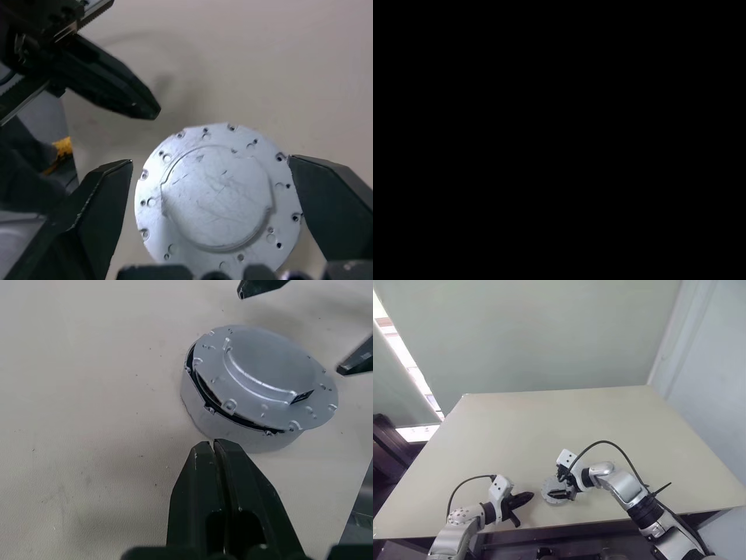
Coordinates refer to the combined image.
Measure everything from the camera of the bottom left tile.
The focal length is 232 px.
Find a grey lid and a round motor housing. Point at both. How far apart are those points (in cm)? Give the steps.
Grey lid: at (265, 376), depth ≈ 12.1 cm
Round motor housing: at (201, 405), depth ≈ 12.7 cm
Difference in the image plane ≈ 3.6 cm
Depth difference = 12.7 - 12.1 = 0.6 cm
Total distance = sqrt(difference in the image plane^2 + depth difference^2) = sqrt(3.6^2 + 0.6^2) = 3.6 cm
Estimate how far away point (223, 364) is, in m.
0.129
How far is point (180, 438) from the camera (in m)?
0.141
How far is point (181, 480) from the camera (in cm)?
7.6
